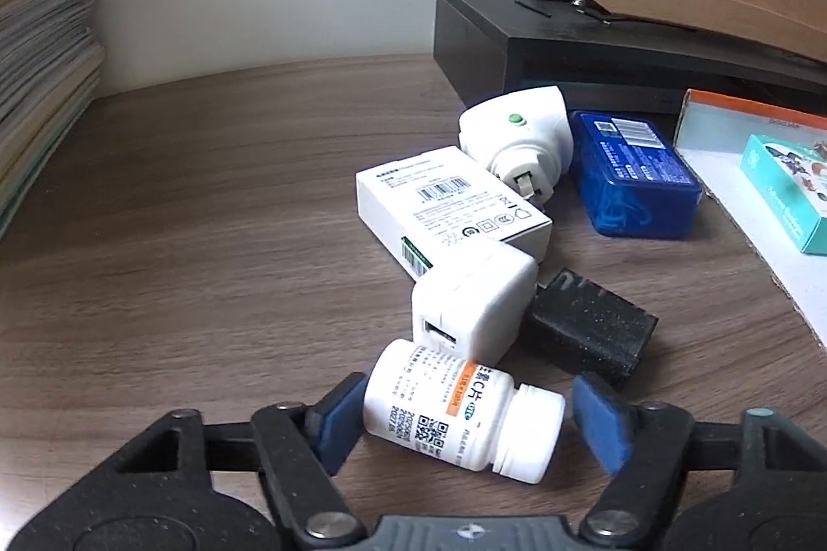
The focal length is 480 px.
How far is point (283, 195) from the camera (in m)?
0.25
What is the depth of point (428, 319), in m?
0.16
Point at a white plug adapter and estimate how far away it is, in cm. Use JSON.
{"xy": [517, 135], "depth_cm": 23.2}
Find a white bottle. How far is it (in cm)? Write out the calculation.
Pixel: (442, 406)
Opposite edges: (369, 381), (555, 443)
Span in the image = √((555 - 369)² + (443 - 381)²) = 196 px
Actual span ≈ 5.7 cm
Depth = focal length × actual span / span in the image = 480 × 5.7 / 196 = 14.0 cm
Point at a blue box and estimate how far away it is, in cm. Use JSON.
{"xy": [635, 188], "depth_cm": 22.9}
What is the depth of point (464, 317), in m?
0.15
